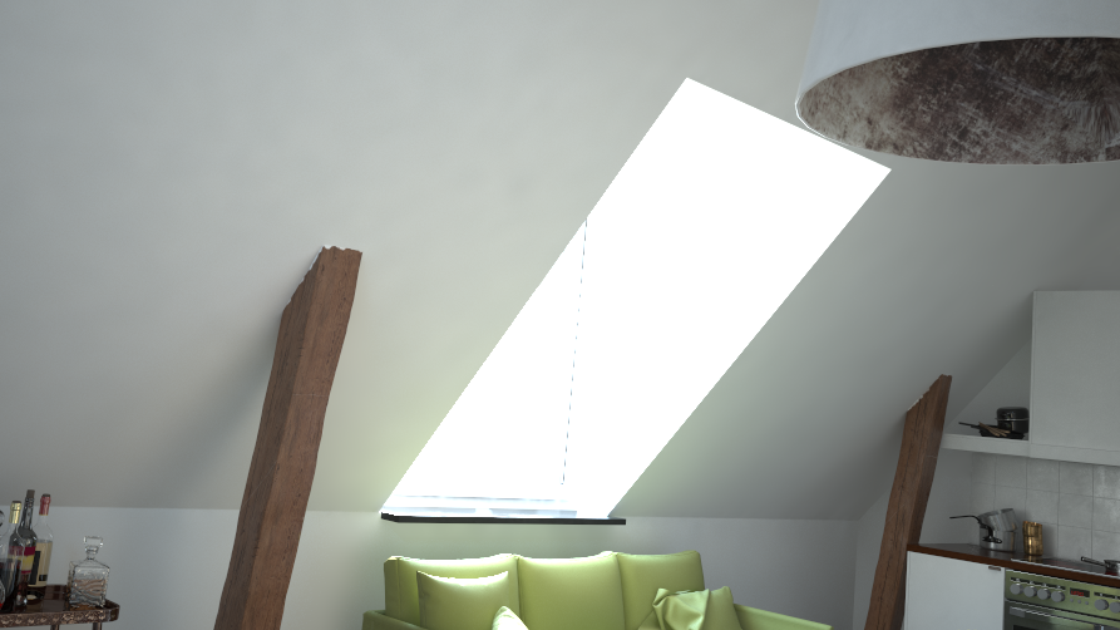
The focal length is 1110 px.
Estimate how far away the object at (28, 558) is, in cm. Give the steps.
Edge pixels: (25, 498), (25, 605)
Actual span ≈ 31.6 cm
Apparent span = 605 - 498 = 107 px
Depth = focal length * actual span / apparent span = 1110 * 31.6 / 107 = 327.8 cm
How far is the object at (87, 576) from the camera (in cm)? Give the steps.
Edge pixels: (92, 536), (84, 608)
Actual span ≈ 21.1 cm
Apparent span = sqrt((92 - 84)^2 + (608 - 536)^2) = 72 px
Depth = focal length * actual span / apparent span = 1110 * 21.1 / 72 = 325.3 cm
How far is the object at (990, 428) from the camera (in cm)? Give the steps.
Edge pixels: (958, 424), (1023, 433)
Actual span ≈ 38.1 cm
Apparent span = sqrt((1023 - 958)^2 + (433 - 424)^2) = 66 px
Depth = focal length * actual span / apparent span = 1110 * 38.1 / 66 = 640.8 cm
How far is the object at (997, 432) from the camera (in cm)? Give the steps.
Edge pixels: (971, 427), (1023, 438)
Actual span ≈ 30.3 cm
Apparent span = sqrt((1023 - 971)^2 + (438 - 427)^2) = 53 px
Depth = focal length * actual span / apparent span = 1110 * 30.3 / 53 = 634.6 cm
